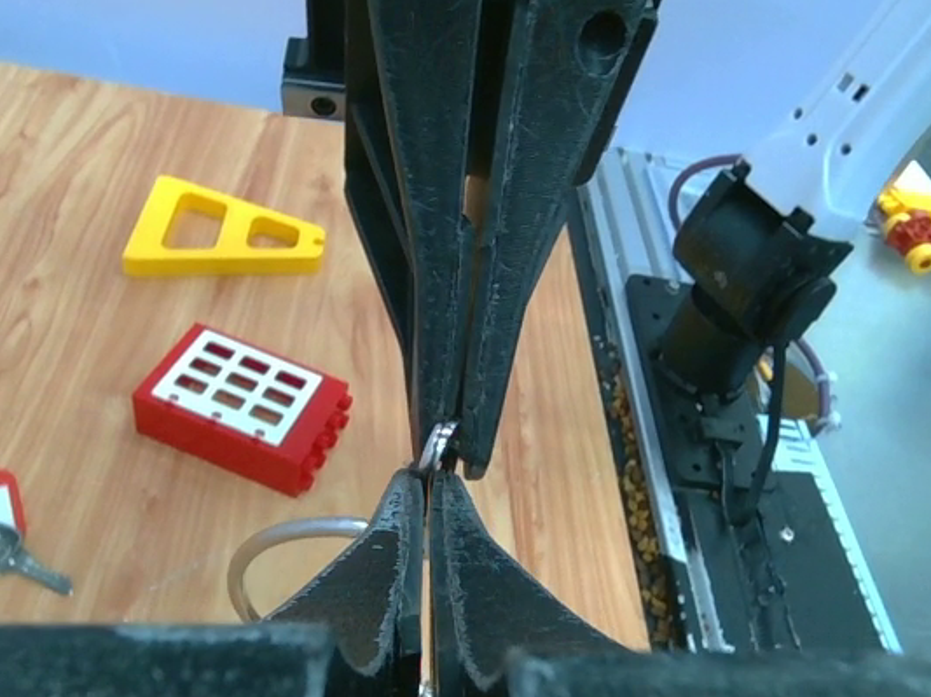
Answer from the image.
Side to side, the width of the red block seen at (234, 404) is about 0.066 m.
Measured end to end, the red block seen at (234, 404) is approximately 0.103 m.
